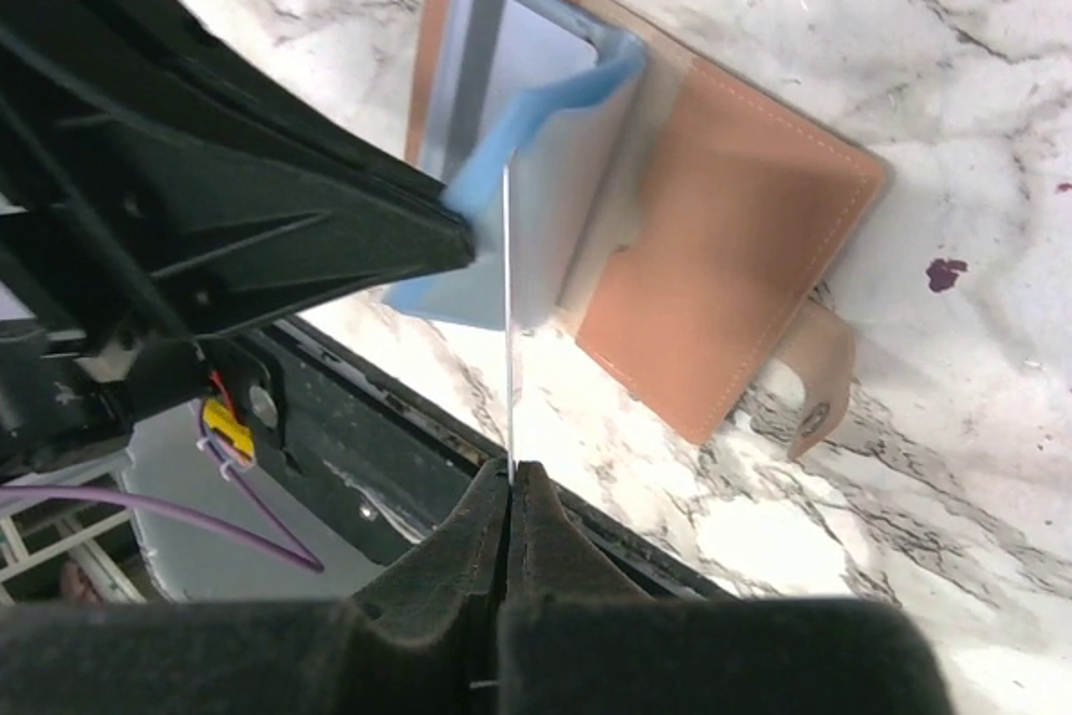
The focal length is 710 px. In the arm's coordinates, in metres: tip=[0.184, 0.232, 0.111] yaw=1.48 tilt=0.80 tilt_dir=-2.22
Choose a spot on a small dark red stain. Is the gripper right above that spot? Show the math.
Small dark red stain: pixel (946, 273)
Going straight down, the gripper lands at: (742, 330)
Offset right in the image ≈ 0.052 m
Offset up in the image ≈ 0.029 m
Image right, in the arm's axes = (cos(yaw), sin(yaw)) = (cos(1.48), sin(1.48)) = (0.091, 0.996)
Image up, in the arm's axes = (-sin(yaw), cos(yaw)) = (-0.996, 0.091)
Move = offset right × image right + offset up × image up = 0.052 × (0.091, 0.996) + 0.029 × (-0.996, 0.091) = (-0.024, 0.054) m
Goal = tip + move = (0.184, 0.232) + (-0.024, 0.054) = (0.160, 0.286) m
Distance to move = √((-0.024)² + 0.054²) = 0.059 m
Lined up (within 0.02 m)? 0.059 ≥ 0.02, so no
